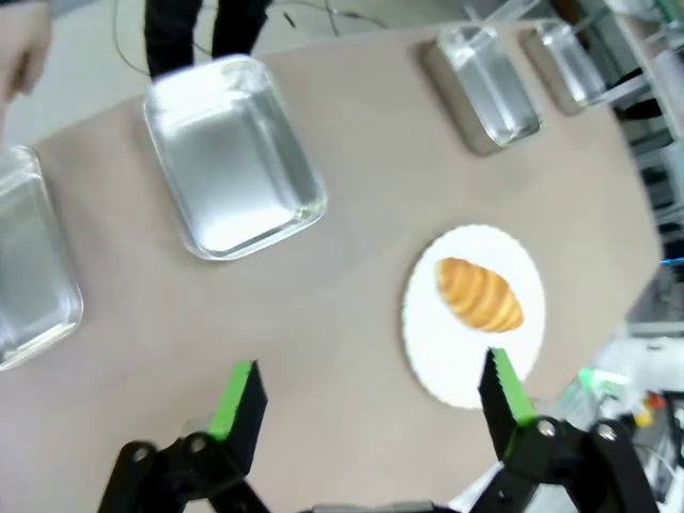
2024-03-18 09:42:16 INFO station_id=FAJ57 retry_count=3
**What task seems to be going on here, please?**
A robot with green-tipped grippers seems to be getting ready to handle the food or containers on the table.

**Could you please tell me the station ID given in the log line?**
The station ID in the log line is FAJ57.

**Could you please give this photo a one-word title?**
Croissant

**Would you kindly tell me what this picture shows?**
The picture shows a table with a croissant-like pastry on a white plate, several silver metal trays, and two black gripper parts with green strips in the foreground.

**What distance is the bread seen at column 480, row 296 from the camera at? [cm]**
41.4 cm

